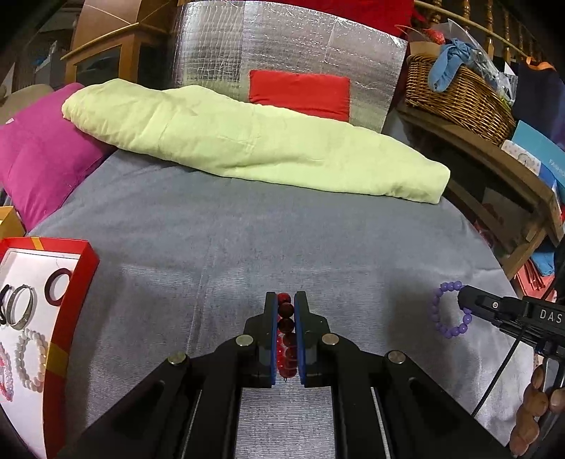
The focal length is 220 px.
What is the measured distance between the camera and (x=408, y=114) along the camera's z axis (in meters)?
0.708

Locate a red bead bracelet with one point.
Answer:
[286, 339]

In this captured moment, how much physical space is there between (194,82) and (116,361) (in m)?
1.003

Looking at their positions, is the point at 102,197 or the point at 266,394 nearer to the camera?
the point at 266,394

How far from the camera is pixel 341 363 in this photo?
6.5cm

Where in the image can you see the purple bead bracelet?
(447,311)

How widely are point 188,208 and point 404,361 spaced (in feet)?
0.958

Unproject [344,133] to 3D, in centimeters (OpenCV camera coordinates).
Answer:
(13.7, -23.8, 42.0)

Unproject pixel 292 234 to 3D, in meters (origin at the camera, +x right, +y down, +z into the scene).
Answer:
(0.013, -0.009, 0.271)

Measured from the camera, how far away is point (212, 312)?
0.178 m

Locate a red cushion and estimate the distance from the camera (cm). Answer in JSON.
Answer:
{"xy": [300, 92], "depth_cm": 69.2}

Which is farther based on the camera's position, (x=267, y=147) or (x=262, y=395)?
(x=267, y=147)

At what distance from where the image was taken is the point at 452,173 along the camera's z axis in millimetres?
726

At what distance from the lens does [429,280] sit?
0.250m

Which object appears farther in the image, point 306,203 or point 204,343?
point 306,203

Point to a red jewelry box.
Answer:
[74,279]

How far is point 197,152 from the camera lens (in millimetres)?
317

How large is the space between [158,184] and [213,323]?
263 mm

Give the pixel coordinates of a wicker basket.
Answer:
[459, 95]

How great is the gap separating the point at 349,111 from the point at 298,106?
0.785ft

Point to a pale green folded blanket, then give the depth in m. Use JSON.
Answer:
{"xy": [254, 141], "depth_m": 0.332}

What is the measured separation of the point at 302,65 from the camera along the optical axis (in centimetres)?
66.5

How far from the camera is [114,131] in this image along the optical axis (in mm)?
259
